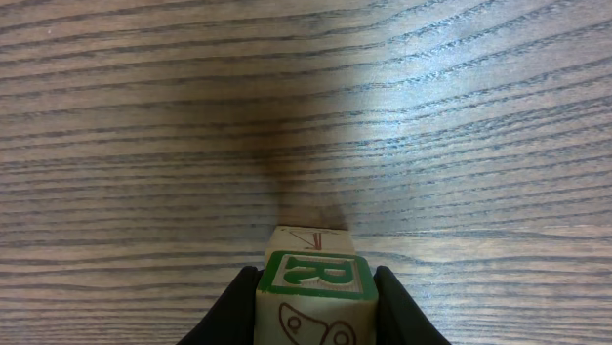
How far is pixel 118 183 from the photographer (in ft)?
0.45

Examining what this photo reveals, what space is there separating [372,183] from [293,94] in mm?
47

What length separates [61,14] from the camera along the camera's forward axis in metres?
0.12

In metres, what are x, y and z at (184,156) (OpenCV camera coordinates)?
(-0.050, -0.006, 0.131)

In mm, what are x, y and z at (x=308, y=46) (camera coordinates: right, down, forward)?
(1, -47, 117)

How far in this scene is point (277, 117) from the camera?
0.407 ft

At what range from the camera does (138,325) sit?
15.1cm

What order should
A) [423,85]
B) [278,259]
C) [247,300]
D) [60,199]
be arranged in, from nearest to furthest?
[247,300]
[278,259]
[423,85]
[60,199]

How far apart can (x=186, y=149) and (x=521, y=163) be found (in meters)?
0.13

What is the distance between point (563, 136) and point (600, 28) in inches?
1.47

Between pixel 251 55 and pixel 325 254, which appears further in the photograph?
pixel 251 55

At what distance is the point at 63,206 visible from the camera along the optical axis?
14.0 centimetres

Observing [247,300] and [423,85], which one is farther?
[423,85]

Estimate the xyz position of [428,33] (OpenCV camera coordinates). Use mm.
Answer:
(44, -50, 113)

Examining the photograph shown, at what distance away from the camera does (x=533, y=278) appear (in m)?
0.13

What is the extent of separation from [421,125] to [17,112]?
165mm

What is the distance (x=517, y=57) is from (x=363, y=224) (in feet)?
0.27

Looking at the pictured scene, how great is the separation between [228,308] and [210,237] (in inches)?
2.91

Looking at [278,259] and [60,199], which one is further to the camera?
[60,199]

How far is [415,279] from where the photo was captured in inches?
5.29

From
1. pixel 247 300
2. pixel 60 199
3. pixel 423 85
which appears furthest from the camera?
pixel 60 199

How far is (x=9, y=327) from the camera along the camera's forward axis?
0.16 metres

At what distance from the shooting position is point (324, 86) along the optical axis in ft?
0.39
